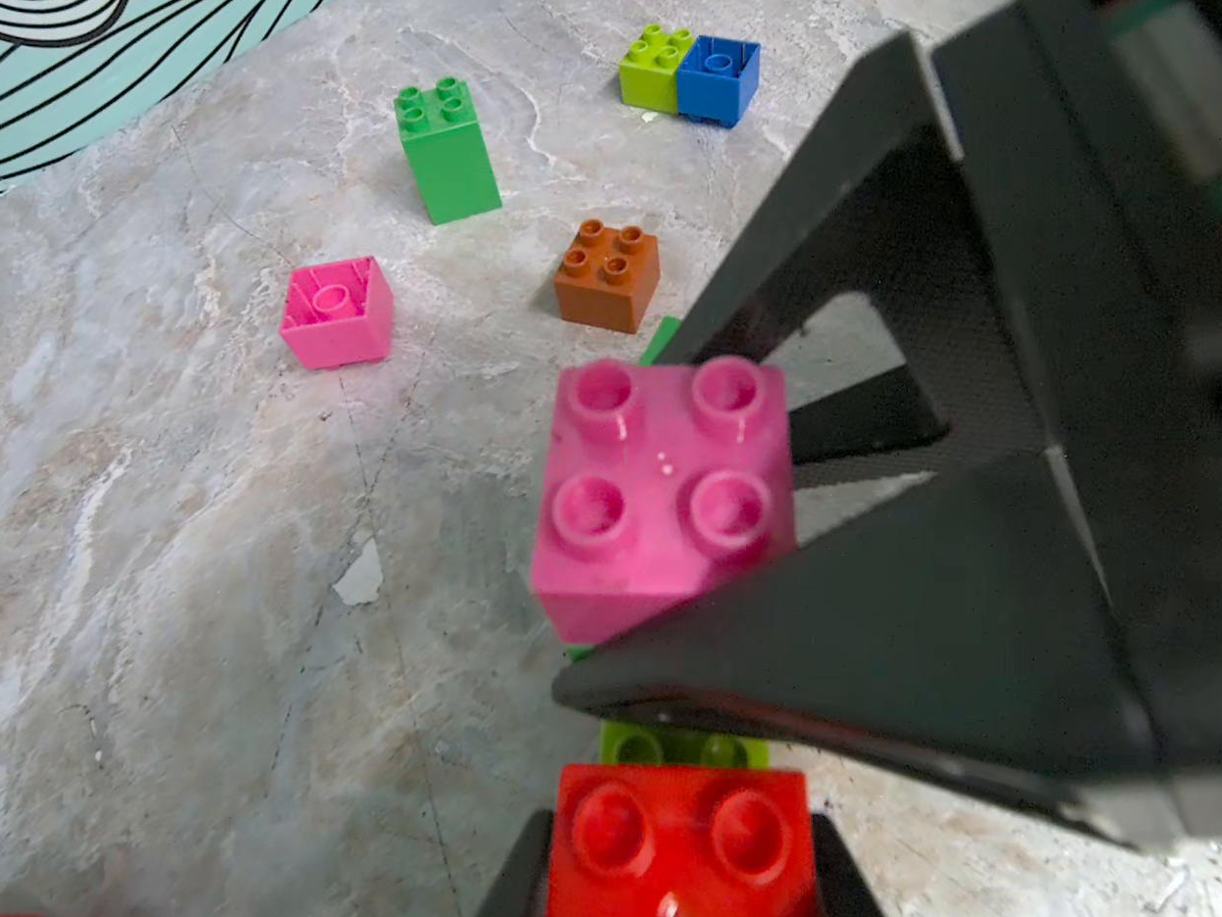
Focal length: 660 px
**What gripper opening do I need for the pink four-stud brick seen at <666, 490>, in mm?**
30 mm

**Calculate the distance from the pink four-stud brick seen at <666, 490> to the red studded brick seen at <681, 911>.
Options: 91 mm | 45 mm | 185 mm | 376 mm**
45 mm

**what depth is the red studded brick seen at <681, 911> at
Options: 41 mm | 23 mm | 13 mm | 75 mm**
75 mm

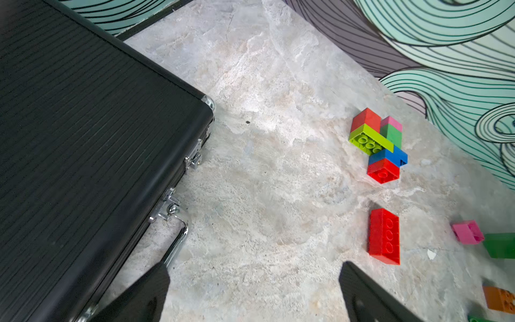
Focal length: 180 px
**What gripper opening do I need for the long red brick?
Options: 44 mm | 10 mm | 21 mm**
44 mm

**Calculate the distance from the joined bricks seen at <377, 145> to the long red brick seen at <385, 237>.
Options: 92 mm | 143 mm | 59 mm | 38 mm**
143 mm

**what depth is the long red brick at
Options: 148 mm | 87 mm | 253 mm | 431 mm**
253 mm

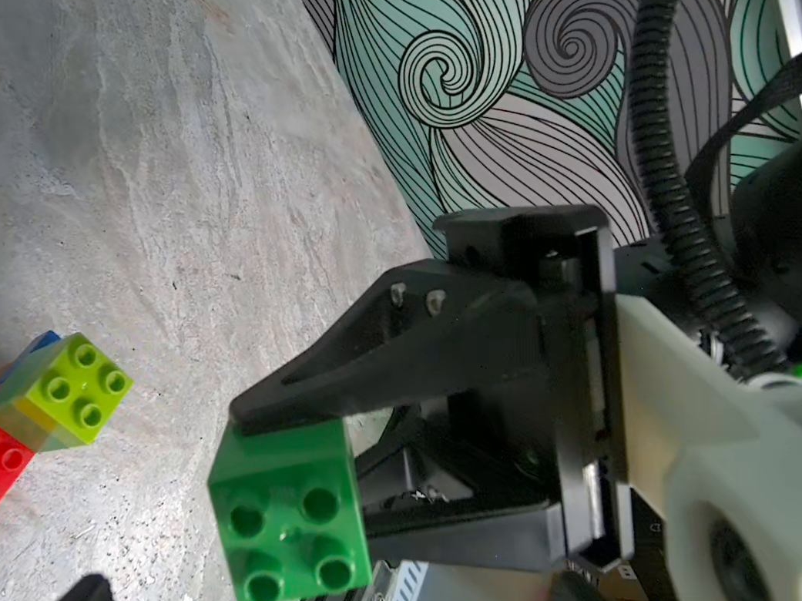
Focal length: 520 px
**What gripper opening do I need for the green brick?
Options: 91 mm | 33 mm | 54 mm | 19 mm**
33 mm

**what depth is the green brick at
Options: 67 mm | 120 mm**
120 mm

